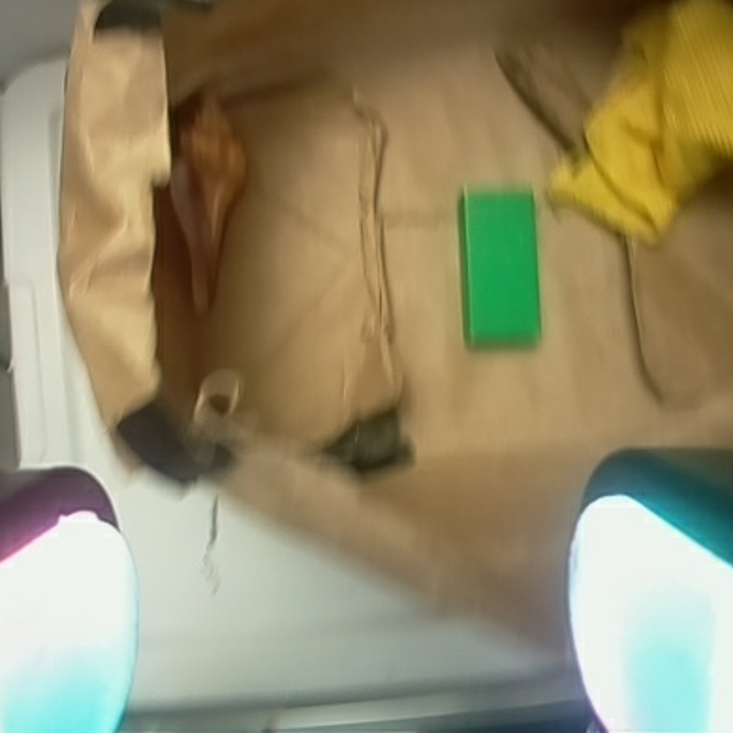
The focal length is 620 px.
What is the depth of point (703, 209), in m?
0.25
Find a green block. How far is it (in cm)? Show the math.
Pixel: (499, 233)
Opposite edges: (496, 189), (503, 347)
Size in the image = sqrt((503 - 496)^2 + (347 - 189)^2) = 158 px
Real size: about 6.3 cm
Depth = focal length * real size / size in the image = 620 * 6.3 / 158 = 24.7 cm
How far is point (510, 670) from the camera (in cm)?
23.7
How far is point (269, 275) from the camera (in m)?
0.26
